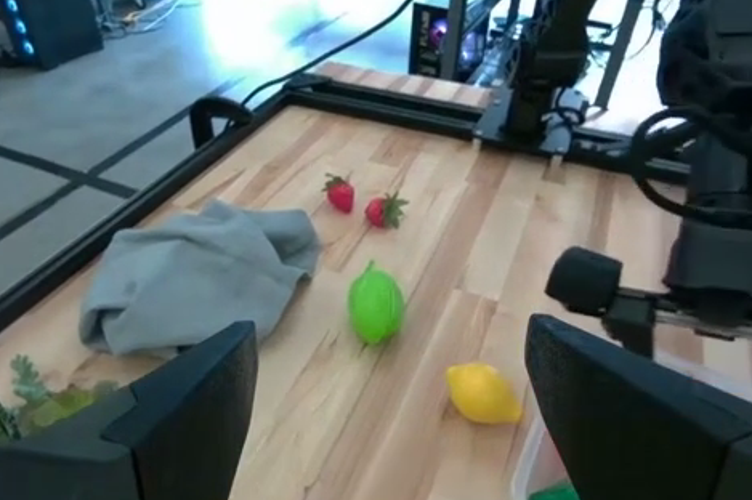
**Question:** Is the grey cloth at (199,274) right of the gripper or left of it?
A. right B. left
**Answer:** B. left

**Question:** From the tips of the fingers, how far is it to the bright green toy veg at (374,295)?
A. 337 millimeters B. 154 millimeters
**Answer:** A. 337 millimeters

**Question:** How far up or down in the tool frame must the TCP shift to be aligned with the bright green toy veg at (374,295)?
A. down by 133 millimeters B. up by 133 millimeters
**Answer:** A. down by 133 millimeters

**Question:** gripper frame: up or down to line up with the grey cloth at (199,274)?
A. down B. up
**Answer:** A. down

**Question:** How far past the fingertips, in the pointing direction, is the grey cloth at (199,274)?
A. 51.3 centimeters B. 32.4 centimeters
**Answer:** B. 32.4 centimeters

